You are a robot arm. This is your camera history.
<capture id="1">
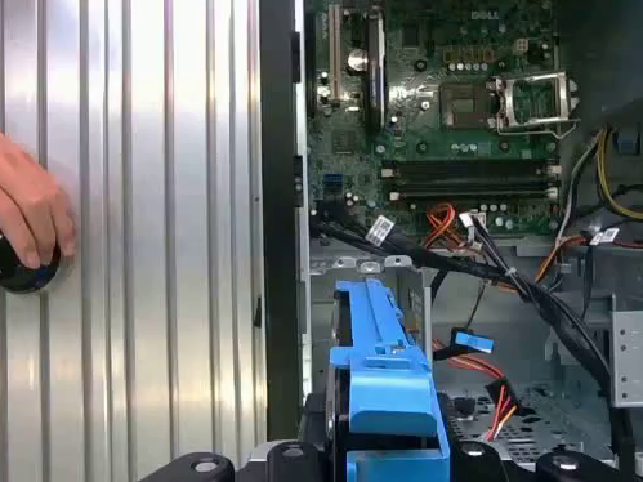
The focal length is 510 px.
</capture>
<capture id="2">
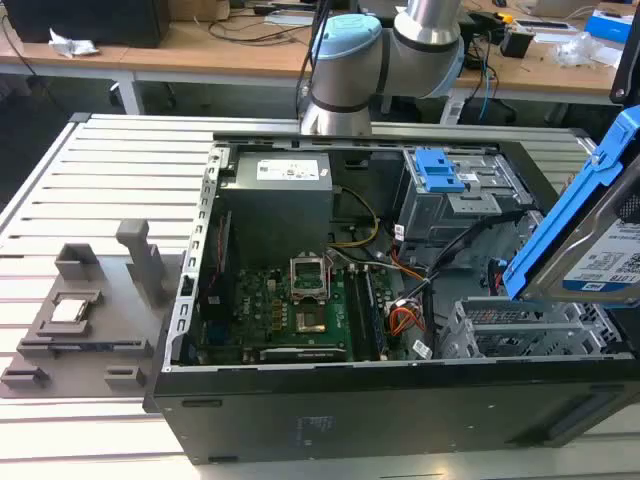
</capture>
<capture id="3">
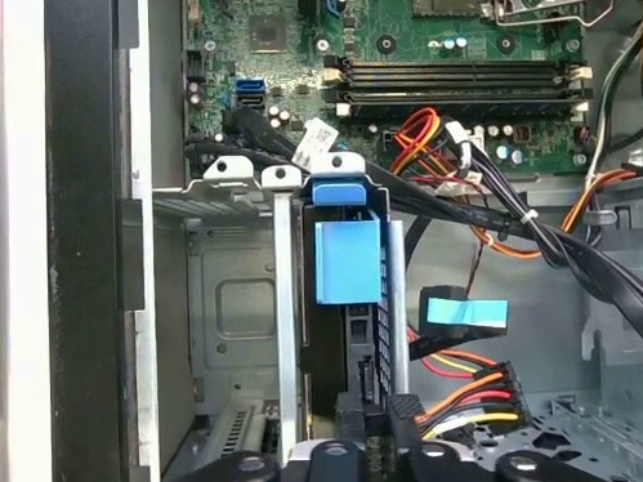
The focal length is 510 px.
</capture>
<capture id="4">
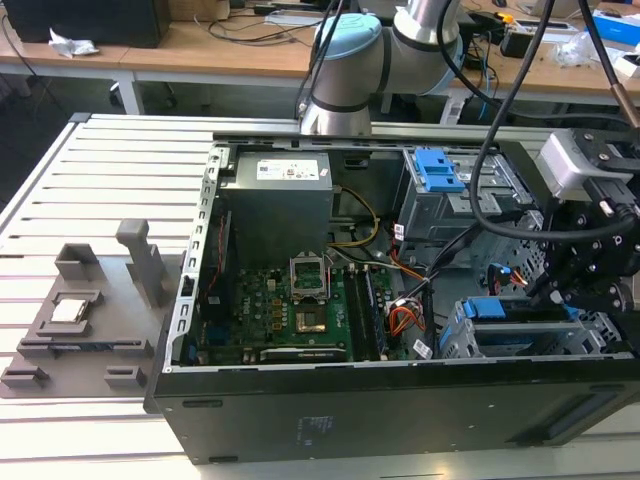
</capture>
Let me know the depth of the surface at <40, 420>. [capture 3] ~12in.
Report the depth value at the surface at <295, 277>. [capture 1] ~12in.
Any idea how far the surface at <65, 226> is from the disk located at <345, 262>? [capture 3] ~3in.
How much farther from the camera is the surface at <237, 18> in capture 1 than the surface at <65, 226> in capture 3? 13in.
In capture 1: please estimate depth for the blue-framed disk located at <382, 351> ~5in.
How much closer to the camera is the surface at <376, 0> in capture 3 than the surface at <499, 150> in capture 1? 6in.
